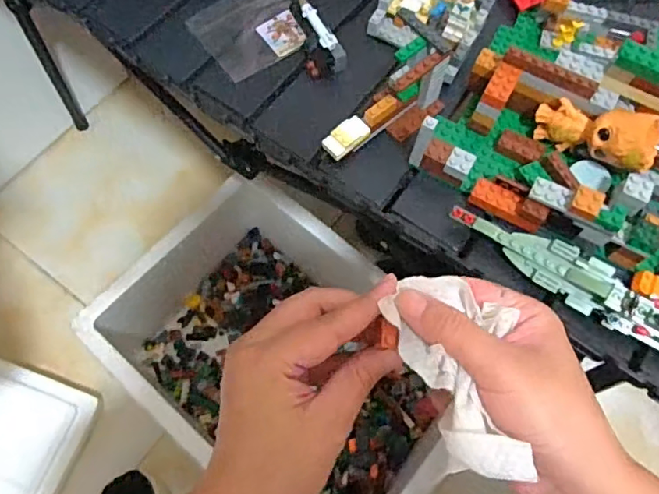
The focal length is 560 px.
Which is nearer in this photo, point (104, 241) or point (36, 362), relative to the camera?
point (36, 362)

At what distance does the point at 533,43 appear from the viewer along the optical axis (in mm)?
443

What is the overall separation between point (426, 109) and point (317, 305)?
0.194m

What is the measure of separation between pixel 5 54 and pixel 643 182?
88.9cm

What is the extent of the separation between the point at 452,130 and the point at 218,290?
50.1cm

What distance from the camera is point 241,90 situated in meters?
0.417

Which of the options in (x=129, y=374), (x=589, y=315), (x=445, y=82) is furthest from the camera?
(x=129, y=374)

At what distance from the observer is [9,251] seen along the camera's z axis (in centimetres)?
85.5

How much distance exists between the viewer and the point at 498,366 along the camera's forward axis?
10.47 inches

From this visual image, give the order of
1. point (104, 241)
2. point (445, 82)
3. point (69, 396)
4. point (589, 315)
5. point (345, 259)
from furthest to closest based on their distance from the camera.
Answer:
1. point (104, 241)
2. point (69, 396)
3. point (345, 259)
4. point (445, 82)
5. point (589, 315)

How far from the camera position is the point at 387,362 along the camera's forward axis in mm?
294

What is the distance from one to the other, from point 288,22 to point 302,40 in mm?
20

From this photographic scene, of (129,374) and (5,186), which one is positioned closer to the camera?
(129,374)

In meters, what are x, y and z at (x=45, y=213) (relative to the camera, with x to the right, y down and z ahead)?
(-0.458, -0.056, 0.885)

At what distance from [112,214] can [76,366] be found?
0.244 metres

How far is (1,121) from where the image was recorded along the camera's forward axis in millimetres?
871

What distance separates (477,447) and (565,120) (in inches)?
9.25

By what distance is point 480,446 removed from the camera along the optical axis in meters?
0.255

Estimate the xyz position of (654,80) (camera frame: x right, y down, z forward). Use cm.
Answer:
(20.7, -10.7, 35.8)

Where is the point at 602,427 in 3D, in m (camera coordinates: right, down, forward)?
(0.126, 0.083, 0.267)

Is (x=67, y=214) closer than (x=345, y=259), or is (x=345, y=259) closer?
(x=345, y=259)

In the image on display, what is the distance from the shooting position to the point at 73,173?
0.912m

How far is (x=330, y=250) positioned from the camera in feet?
2.271
